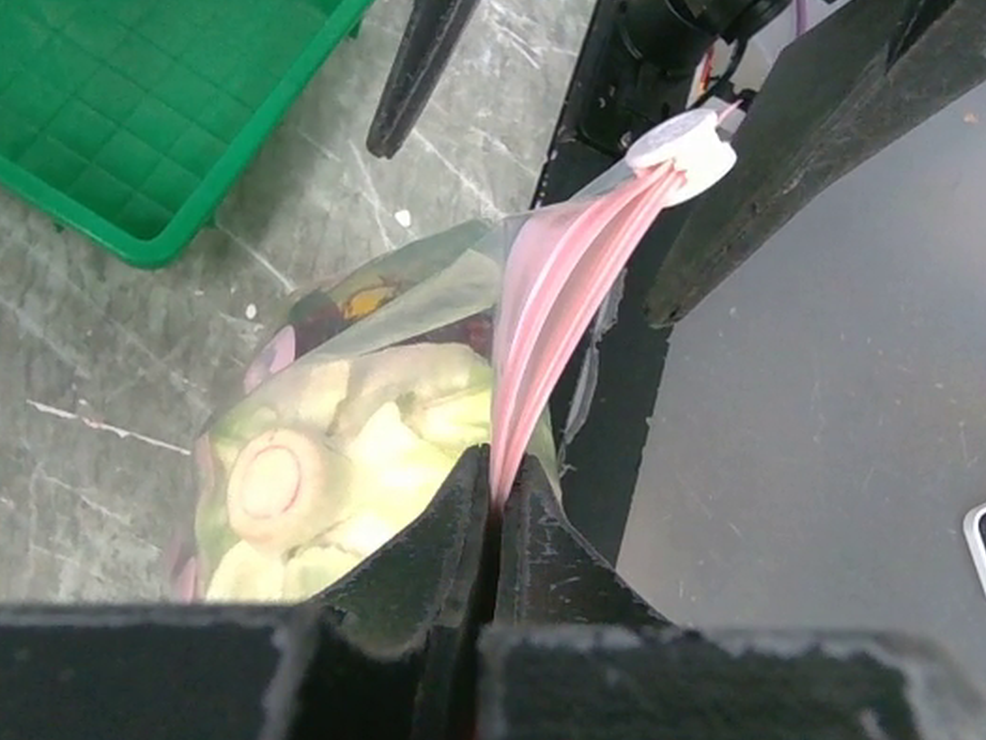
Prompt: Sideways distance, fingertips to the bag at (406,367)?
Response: Left: 3.0 cm

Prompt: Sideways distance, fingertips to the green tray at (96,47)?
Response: Left: 24.4 cm

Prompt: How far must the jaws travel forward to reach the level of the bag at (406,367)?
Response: 5.6 cm

